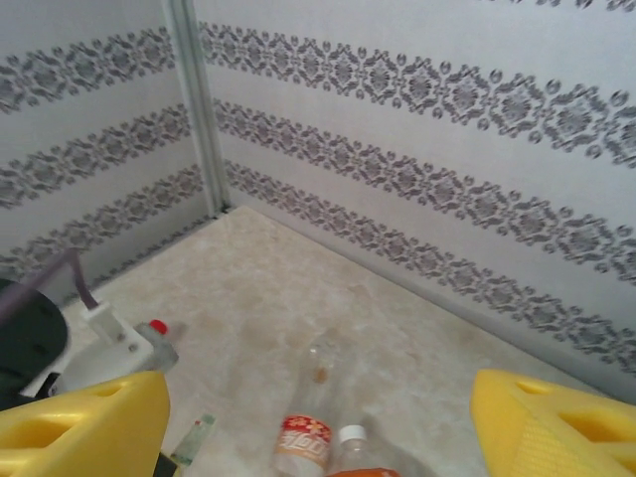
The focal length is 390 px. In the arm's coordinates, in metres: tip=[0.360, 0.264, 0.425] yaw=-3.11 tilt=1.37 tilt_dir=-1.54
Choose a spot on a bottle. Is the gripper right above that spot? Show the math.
Bottle: at (301, 454)
Where the gripper would land: below the picture
Gap right in the picture ≈ -0.026 m
Gap up in the picture ≈ 0.144 m
Picture right, in the arm's axes = (cos(yaw), sin(yaw)) = (cos(-3.11), sin(-3.11)) = (-1.000, -0.032)
Picture up, in the arm's axes = (-sin(yaw), cos(yaw)) = (0.032, -1.000)
Move = gap right × picture right + gap up × picture up = -0.026 × (-1.000, -0.032) + 0.144 × (0.032, -1.000) = (0.031, -0.143) m
Target = tip + move = (0.360, 0.264) + (0.031, -0.143) = (0.391, 0.121) m
Distance to move = √(0.031² + (-0.143)²) = 0.146 m
Lined up (within 0.02 m)? 0.146 ≥ 0.02, so no
